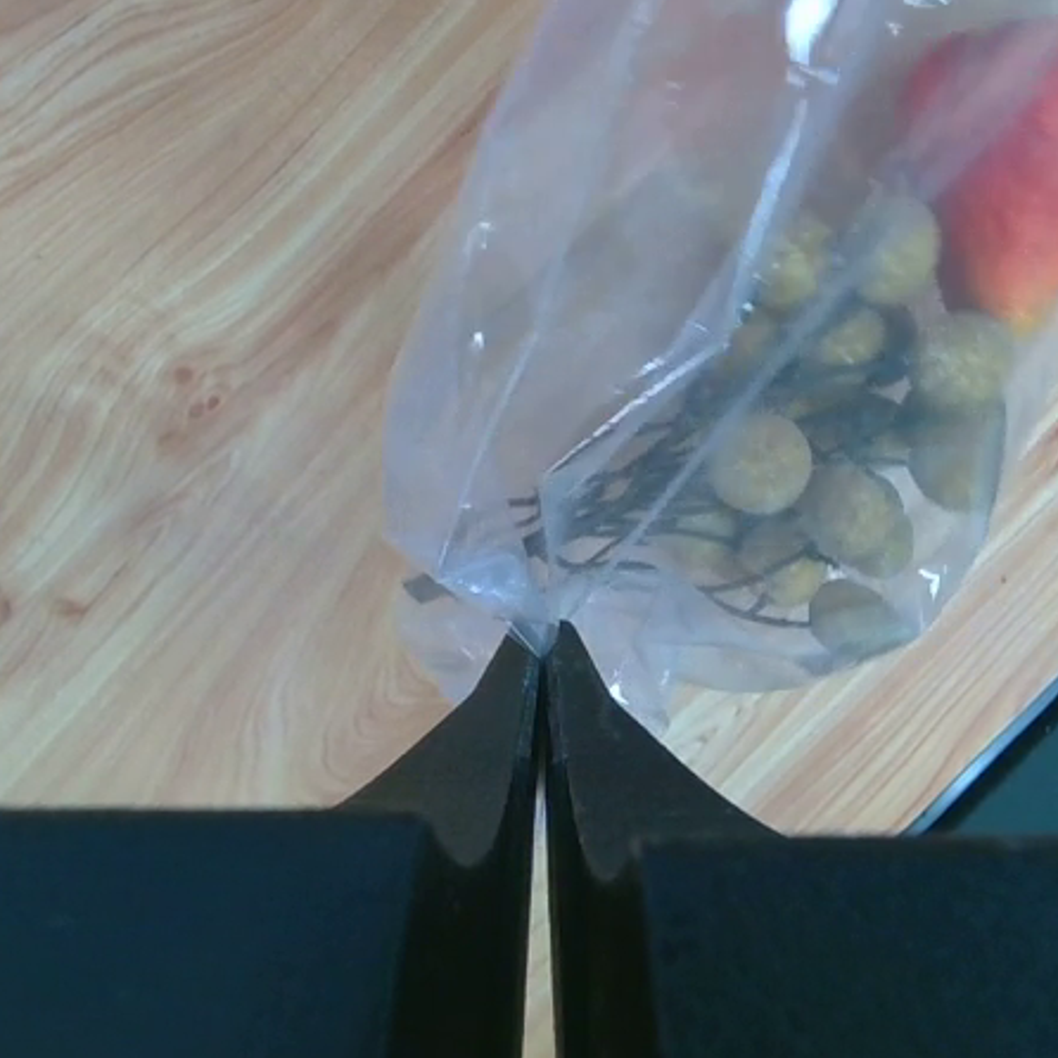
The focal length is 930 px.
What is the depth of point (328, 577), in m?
0.28
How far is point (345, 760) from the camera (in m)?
0.29
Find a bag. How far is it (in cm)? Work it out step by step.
Pixel: (753, 316)
Edges: (485, 134), (1042, 405)
Apparent size = √((1042 - 485)² + (405 - 134)²) = 619 px
True size ≈ 19.9 cm
Distance from the camera = focal length × true size / apparent size = 930 × 19.9 / 619 = 29.9 cm
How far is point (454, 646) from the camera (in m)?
0.29
